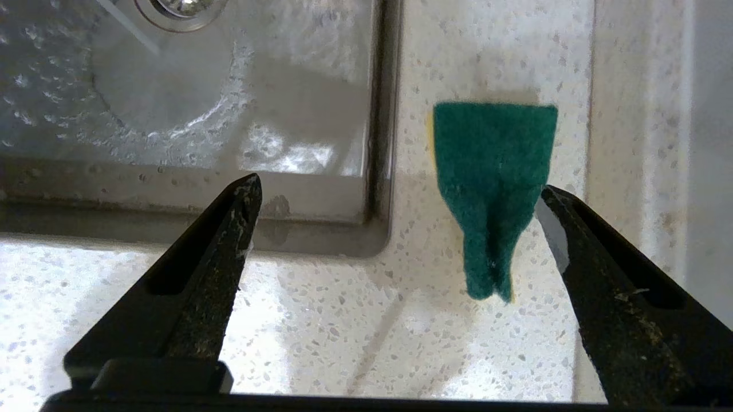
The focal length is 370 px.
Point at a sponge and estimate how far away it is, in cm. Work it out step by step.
Position in the image: (492, 138)
Edge pixels: (484, 297), (495, 104)
Size in the image = √((495 - 484)² + (297 - 104)²) = 193 px
Physical size ≈ 9.4 cm
Depth = focal length · physical size / size in the image = 370 · 9.4 / 193 = 18.0 cm
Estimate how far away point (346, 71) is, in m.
0.410
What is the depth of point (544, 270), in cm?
18.1
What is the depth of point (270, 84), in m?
0.412
